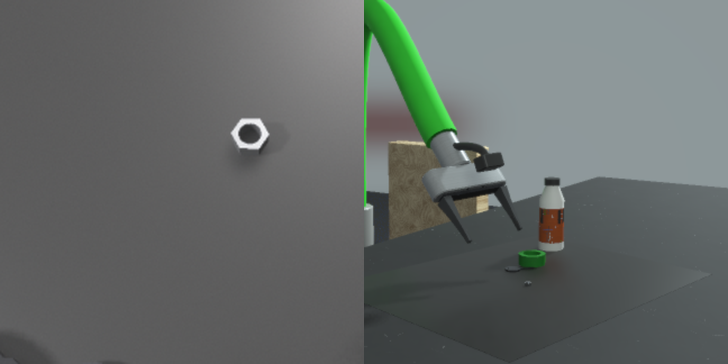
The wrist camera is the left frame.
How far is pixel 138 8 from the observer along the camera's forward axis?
0.215m

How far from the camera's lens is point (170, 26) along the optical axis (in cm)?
21.1

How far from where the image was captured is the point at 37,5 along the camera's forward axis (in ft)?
0.722

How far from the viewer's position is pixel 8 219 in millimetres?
191

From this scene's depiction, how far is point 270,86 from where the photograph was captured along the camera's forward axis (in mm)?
198

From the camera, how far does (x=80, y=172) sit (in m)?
0.194

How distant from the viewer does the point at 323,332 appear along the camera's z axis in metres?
0.168

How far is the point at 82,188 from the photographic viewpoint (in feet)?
0.630
